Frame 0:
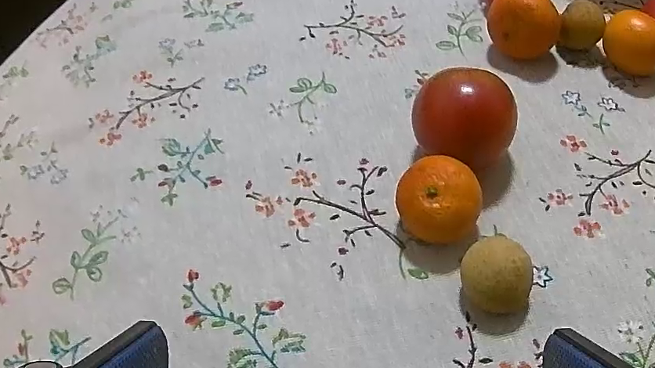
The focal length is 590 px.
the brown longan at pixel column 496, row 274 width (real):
1.0 in
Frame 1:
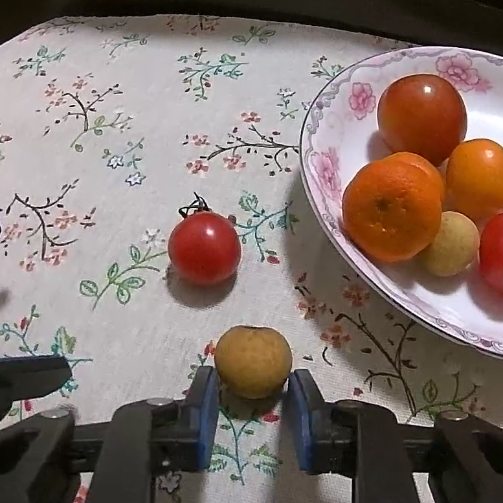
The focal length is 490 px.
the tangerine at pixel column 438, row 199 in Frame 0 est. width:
1.2 in
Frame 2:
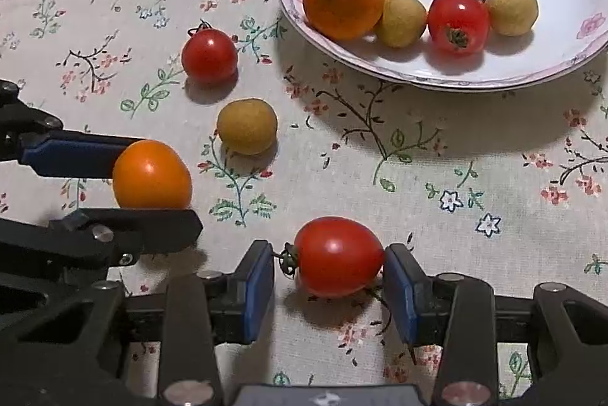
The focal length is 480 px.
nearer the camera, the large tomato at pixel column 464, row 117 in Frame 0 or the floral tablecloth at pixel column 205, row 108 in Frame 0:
the large tomato
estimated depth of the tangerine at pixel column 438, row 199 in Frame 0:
7.9 in
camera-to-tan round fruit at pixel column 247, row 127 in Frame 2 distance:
7.5 in
